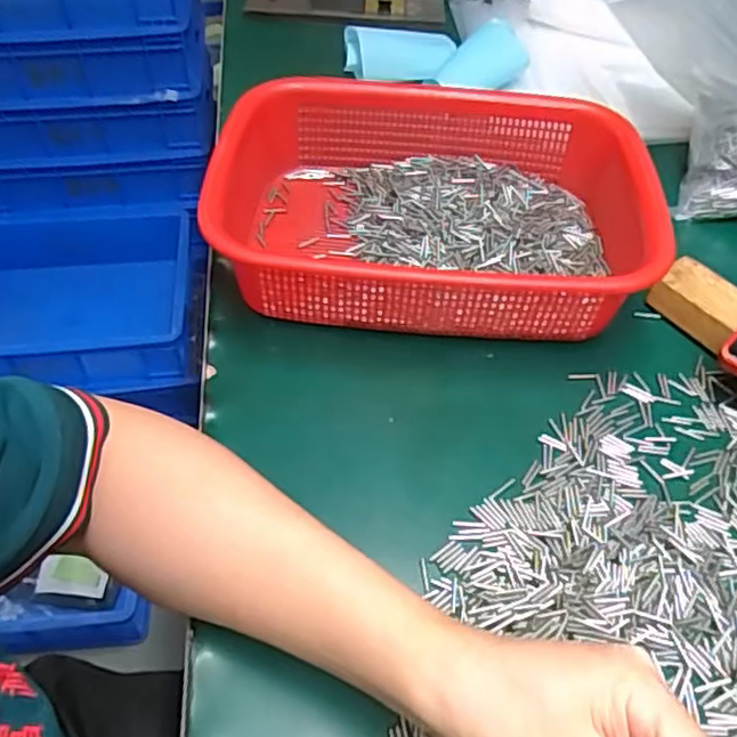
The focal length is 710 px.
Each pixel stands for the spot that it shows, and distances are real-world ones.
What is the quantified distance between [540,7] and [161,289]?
812 mm

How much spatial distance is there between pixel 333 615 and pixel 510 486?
0.150m

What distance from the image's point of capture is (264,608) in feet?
0.985

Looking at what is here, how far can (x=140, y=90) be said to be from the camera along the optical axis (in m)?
1.039

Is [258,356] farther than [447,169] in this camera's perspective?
No

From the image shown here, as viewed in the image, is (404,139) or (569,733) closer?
(569,733)

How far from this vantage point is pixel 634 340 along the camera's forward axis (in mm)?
473

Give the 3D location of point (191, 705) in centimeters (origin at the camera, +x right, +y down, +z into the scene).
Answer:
(-8.0, 15.2, 32.9)

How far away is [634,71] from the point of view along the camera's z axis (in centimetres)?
69.4

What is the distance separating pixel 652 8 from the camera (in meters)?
0.537

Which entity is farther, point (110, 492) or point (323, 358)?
point (323, 358)

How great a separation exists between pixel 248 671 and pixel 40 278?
107.7 centimetres

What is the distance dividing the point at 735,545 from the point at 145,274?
3.613ft

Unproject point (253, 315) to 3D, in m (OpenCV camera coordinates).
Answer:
(-0.076, -0.036, 0.472)

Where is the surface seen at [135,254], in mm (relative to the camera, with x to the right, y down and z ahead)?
(-413, -202, 1254)

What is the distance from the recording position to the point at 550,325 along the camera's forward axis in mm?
449

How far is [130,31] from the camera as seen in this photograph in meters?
0.988

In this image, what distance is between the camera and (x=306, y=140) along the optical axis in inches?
22.02

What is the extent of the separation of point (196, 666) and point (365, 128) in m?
0.398

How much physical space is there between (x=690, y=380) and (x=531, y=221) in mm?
157

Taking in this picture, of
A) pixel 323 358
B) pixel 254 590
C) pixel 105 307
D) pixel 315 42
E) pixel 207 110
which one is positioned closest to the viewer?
pixel 254 590

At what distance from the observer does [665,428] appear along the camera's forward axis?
428 millimetres

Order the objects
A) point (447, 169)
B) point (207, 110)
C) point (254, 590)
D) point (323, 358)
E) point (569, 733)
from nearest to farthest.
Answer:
point (569, 733) < point (254, 590) < point (323, 358) < point (447, 169) < point (207, 110)
